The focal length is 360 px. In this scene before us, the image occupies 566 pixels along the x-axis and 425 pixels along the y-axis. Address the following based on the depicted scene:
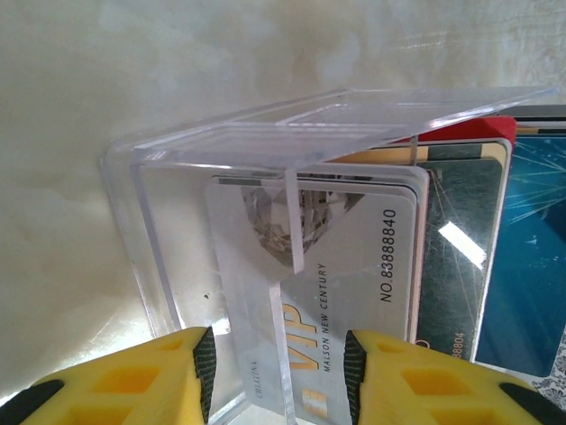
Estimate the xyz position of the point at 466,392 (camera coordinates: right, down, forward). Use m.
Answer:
(0.032, 0.032, 0.062)

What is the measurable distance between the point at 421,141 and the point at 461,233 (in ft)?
0.088

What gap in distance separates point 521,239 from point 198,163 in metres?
0.094

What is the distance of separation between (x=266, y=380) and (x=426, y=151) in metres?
0.087

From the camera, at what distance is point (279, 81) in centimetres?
11.5

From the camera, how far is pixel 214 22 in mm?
95

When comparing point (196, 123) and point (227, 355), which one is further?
point (227, 355)

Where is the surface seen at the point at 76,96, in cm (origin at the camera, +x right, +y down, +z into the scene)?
(-4.6, -2.6, 7.7)

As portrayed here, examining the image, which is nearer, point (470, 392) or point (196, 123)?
point (470, 392)

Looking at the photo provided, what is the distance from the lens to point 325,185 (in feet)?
0.266

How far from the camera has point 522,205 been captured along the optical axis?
102 mm

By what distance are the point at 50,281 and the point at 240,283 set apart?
0.048 m

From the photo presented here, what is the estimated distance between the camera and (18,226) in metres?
0.075

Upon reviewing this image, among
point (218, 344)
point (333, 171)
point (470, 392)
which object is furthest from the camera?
point (218, 344)

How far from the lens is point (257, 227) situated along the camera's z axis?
0.090 m

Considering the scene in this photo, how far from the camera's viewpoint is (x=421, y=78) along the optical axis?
0.176m

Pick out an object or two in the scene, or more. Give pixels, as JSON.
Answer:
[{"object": "clear plastic box", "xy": [167, 223]}]

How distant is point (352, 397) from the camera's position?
0.085m
